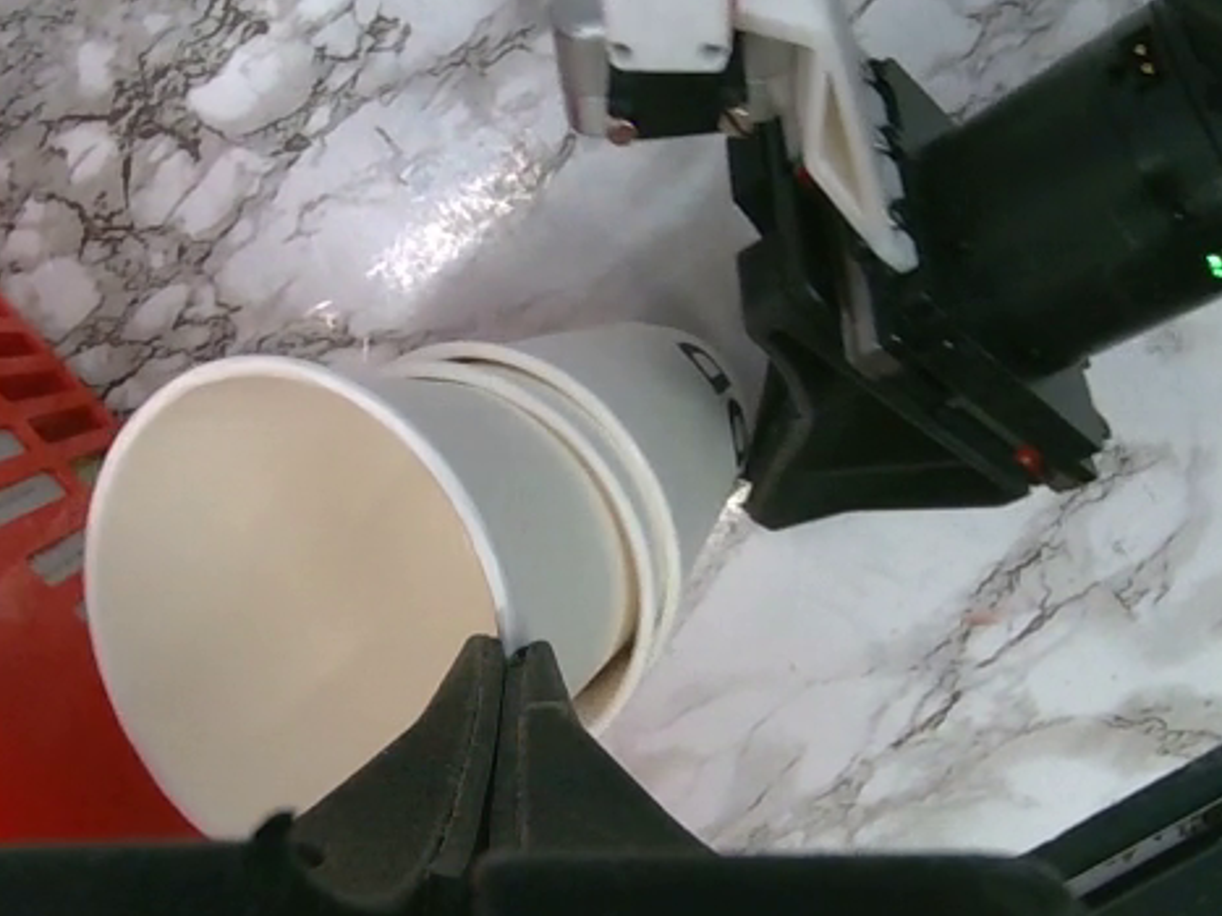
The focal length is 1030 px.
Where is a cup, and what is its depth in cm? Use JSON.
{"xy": [304, 527], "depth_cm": 20.1}
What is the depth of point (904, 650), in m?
0.352
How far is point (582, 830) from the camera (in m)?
0.079
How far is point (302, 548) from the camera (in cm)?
20.1
